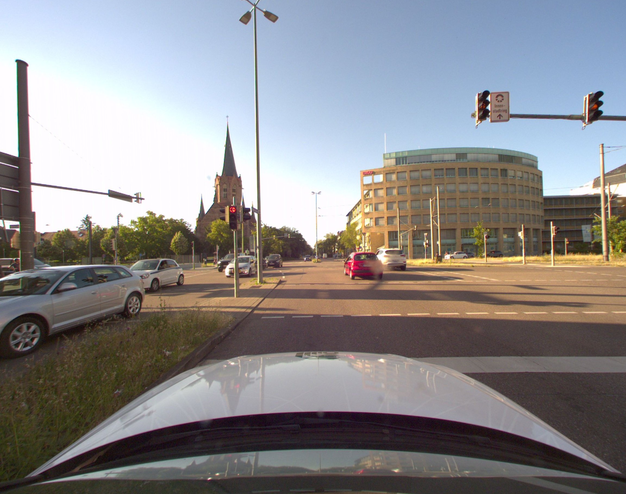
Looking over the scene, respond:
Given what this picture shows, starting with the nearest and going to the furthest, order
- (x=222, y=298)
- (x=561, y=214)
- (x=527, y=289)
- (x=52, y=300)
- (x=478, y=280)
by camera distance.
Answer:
1. (x=52, y=300)
2. (x=222, y=298)
3. (x=527, y=289)
4. (x=478, y=280)
5. (x=561, y=214)

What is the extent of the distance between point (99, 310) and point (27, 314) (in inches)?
55.0

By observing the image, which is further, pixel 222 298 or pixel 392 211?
pixel 392 211

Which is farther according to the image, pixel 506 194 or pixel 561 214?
pixel 561 214

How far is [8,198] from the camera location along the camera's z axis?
13.1 metres

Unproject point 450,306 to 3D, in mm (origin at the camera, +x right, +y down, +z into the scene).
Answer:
(3710, 1580, 7048)

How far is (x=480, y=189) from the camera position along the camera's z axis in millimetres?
61575

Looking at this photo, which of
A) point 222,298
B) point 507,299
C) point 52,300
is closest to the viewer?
point 52,300

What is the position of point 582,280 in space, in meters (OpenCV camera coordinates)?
(12.59, 1.54, 12.24)

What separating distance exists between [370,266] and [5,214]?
709 inches

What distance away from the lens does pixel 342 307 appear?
24.1 ft

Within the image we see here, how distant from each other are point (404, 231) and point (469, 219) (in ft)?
48.8

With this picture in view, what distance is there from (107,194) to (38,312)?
56.4ft

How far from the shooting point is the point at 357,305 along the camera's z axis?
740 cm

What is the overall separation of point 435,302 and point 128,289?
832cm

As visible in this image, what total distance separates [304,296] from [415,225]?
192 feet

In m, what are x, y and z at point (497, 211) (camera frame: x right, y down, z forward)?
(43.40, -8.15, 62.02)

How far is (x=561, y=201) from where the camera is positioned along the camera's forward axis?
75.7m

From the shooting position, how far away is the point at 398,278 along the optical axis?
46.4 ft

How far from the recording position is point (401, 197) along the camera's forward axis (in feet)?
206

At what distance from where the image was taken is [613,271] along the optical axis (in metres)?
15.9

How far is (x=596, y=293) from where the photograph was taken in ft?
29.0

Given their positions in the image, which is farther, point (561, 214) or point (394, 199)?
point (561, 214)
